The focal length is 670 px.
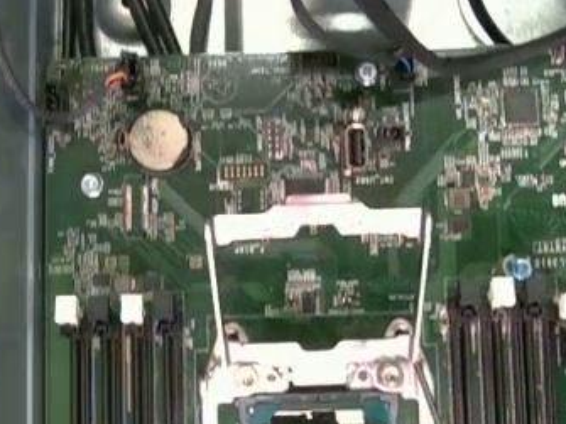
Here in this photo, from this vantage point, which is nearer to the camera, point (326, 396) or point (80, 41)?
point (326, 396)

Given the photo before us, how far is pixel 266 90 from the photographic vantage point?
227 millimetres

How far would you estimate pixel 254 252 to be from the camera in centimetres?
22.5

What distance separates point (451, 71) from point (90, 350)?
0.148m

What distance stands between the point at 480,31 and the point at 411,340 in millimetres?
112

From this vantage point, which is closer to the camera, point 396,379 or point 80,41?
point 396,379

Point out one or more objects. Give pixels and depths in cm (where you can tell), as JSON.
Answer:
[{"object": "cpu cover", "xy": [320, 223], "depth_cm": 22.5}, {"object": "thin wire lever", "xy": [421, 298]}]

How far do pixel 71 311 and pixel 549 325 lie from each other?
0.495ft

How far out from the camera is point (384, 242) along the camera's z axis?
0.741ft

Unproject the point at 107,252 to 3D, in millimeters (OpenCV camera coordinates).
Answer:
(-59, 13, 226)

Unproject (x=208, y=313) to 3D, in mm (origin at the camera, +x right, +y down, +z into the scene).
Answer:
(-25, 33, 225)

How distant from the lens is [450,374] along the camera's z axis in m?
0.223

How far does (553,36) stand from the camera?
0.718ft

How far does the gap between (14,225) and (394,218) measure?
0.122m

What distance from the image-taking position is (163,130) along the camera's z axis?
0.725ft

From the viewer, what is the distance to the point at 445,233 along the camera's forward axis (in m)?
0.226

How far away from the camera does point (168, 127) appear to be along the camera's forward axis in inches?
8.69
